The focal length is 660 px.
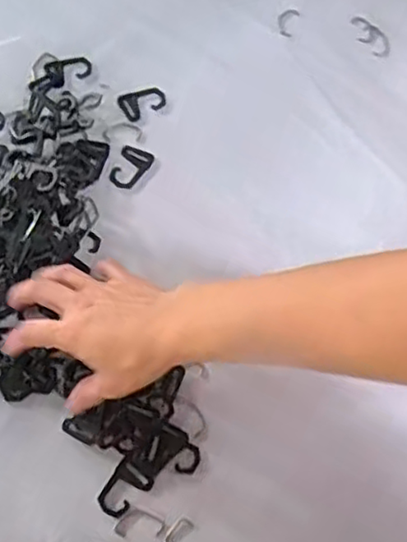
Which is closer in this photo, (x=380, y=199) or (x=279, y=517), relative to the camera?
(x=279, y=517)

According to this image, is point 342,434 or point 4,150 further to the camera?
point 4,150

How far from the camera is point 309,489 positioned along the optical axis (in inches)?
19.64

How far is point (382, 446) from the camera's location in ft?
1.702

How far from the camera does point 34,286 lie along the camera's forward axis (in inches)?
18.45

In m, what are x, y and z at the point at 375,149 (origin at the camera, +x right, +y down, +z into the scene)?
(0.158, -0.111, 0.619)

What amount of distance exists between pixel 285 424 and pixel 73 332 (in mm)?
193

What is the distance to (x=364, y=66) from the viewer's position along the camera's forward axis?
653 millimetres

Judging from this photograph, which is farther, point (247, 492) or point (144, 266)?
point (144, 266)

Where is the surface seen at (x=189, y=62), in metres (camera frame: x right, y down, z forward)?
(-0.014, -0.203, 0.647)

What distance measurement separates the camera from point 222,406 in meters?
0.519

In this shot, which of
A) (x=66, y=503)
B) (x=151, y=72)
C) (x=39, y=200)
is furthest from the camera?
(x=151, y=72)

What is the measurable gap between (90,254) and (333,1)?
36.4 cm

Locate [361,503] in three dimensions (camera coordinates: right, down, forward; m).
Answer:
(0.119, 0.176, 0.500)

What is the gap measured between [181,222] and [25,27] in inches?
10.06

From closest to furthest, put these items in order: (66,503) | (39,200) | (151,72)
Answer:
1. (66,503)
2. (39,200)
3. (151,72)

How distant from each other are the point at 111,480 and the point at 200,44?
1.392 ft

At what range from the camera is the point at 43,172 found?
557 mm

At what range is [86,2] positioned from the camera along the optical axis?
26.27 inches

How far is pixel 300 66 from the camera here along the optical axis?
25.29 inches

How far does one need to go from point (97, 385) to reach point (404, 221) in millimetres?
315

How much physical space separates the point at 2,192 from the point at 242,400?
260 mm

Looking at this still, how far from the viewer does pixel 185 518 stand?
18.96 inches
